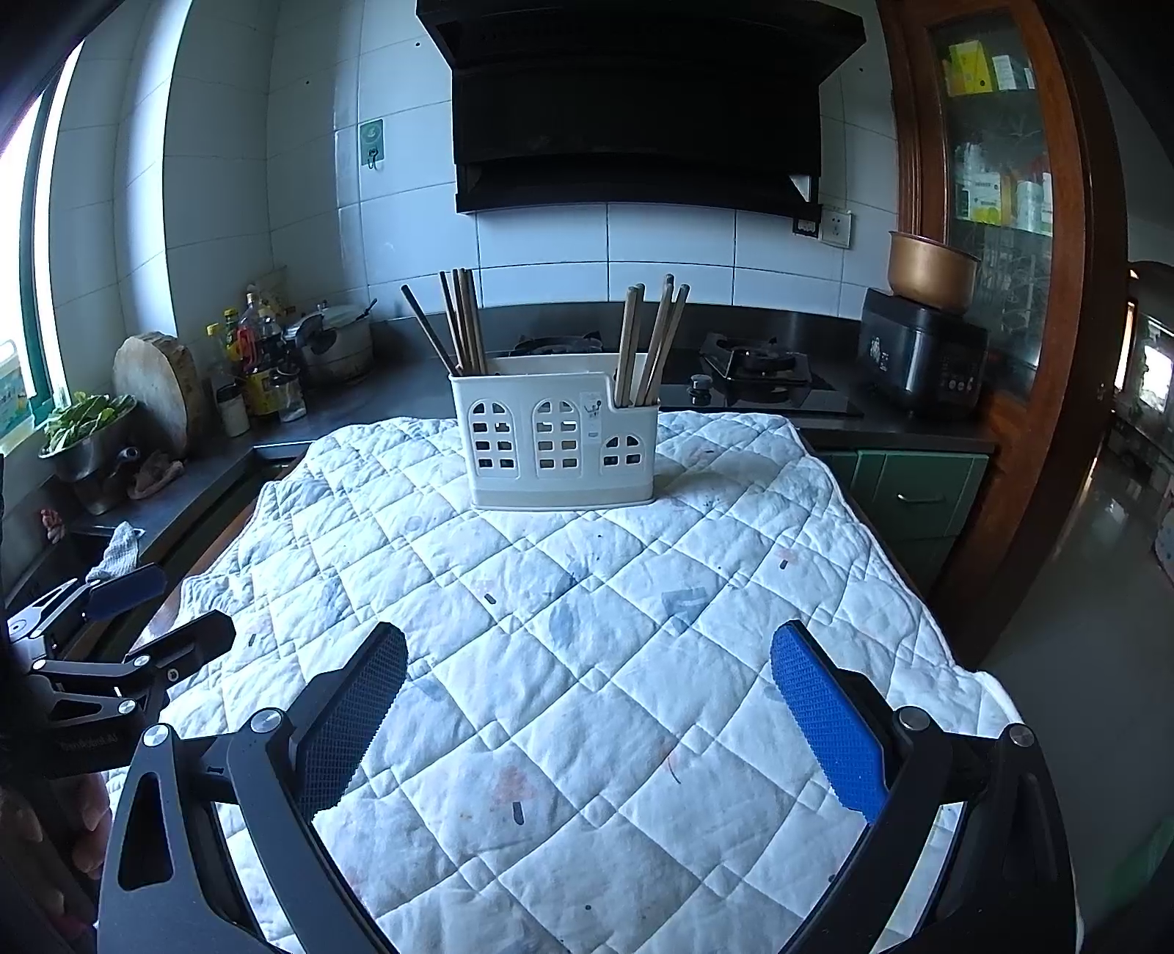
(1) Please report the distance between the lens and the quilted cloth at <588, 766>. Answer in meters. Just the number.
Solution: 0.232
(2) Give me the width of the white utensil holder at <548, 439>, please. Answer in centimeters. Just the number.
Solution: 18.7
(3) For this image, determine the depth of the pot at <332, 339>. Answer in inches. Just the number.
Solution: 35.1
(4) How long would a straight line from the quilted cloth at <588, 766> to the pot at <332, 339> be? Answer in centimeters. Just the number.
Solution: 103.6
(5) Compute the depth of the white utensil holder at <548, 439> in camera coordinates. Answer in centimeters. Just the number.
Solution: 42.0
